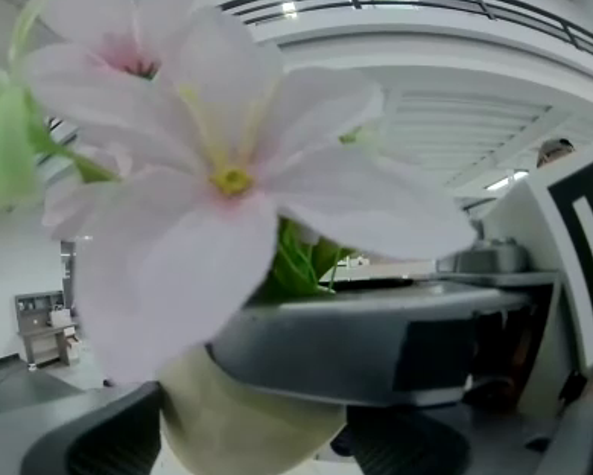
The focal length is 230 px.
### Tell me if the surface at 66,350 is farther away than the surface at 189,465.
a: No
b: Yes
b

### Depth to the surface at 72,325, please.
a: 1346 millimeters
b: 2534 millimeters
b

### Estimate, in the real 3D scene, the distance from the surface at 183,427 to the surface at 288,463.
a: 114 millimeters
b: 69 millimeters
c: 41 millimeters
c

